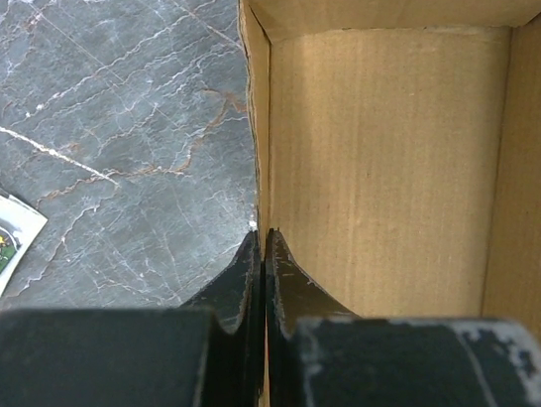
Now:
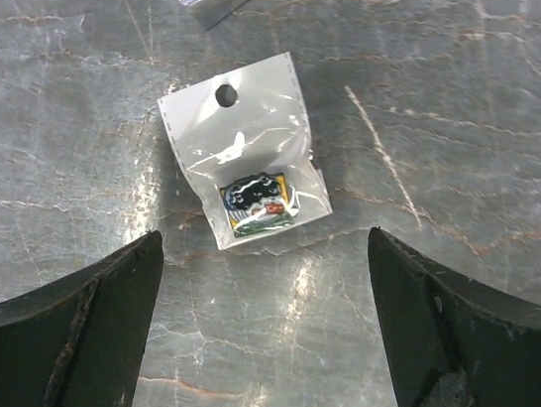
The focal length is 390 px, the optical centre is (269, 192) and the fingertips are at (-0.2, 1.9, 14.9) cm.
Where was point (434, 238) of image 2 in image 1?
[136, 186]
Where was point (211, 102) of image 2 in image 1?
out of view
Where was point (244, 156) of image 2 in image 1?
out of view
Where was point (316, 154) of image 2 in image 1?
[6, 185]
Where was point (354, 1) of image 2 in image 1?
out of view
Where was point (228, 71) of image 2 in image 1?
out of view
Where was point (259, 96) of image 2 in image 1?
out of view
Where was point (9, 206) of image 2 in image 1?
out of view
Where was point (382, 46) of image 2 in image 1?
out of view
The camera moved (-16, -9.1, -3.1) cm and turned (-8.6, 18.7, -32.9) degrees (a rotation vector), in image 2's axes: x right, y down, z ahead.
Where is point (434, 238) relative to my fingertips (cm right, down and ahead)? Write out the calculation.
Same point in image 1: (136, 186)
Lens distortion: small
Without the rotation = (136, 186) rotated by (8.6, -18.7, 32.9) degrees = (21, -5)
Shift in x = 21 - 434 = -413 px
Pixels from centre = 21 - 269 = -248 px
Depth = (focal length · move right - pixels from centre · move ahead) / shift = (390 · (-16) - (-248) · (-3.1)) / (-413) = (-6240 - 768.8) / (-413) = -7008.8 / (-413) = 17.0 cm
Right of the camera = (x - centre x) · depth / focal length = (434 - 269) · 17.0 / 390 = 7.2 cm
Down from the camera = (y - centre y) · depth / focal length = (238 - 192) · 17.0 / 390 = 2.0 cm
From the fingertips = (right, down, depth) - fingertips = (7.2, 2.0, 17.0) - (-0.2, 1.9, 14.9) = (7.4, 0.1, 2.1) cm
Between the fingers? no
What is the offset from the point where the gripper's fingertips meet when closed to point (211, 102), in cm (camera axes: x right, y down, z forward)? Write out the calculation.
Same point in image 1: out of view, so can't triangulate
Estimated depth ≈ 13.7 cm
Right of the camera = (x - centre x) · depth / focal length = (211 - 269) · 13.7 / 390 = -2.0 cm
Down from the camera = (y - centre y) · depth / focal length = (102 - 192) · 13.7 / 390 = -3.2 cm
From the fingertips = (right, down, depth) - fingertips = (-2.0, -3.2, 13.7) - (-0.2, 1.9, 14.9) = (-1.8, -5.1, -1.2) cm
Between the fingers? no
